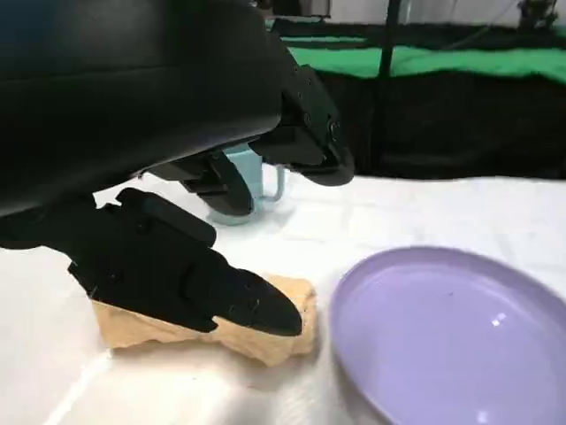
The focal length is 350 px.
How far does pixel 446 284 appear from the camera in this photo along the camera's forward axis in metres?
0.332

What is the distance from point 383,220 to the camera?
0.442 metres

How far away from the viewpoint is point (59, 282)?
1.213 feet

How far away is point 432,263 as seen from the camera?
1.141 ft

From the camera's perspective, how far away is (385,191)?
1.651 ft

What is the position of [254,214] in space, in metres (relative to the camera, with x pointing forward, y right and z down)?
(0.467, -0.045, 0.001)

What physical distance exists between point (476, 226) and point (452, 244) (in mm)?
55

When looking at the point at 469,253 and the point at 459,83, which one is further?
the point at 459,83

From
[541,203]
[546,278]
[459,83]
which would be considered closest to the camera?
[546,278]

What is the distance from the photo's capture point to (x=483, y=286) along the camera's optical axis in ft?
1.073

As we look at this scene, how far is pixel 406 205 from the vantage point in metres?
0.467

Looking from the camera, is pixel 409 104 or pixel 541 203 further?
pixel 409 104

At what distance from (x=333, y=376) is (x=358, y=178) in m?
0.342

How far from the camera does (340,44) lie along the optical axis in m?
1.021

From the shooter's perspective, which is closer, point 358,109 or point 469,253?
point 469,253

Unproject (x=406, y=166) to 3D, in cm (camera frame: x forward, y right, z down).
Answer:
(85.8, 29.2, -11.6)

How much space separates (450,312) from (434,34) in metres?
0.951

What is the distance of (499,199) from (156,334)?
0.450 meters

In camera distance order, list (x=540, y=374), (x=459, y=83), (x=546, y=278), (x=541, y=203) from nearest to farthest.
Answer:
(x=540, y=374) → (x=546, y=278) → (x=541, y=203) → (x=459, y=83)

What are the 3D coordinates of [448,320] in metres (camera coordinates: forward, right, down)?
(0.297, 0.138, 0.091)

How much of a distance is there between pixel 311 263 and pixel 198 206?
0.202m

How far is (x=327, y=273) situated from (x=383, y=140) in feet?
1.887

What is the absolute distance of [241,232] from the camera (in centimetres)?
43.4
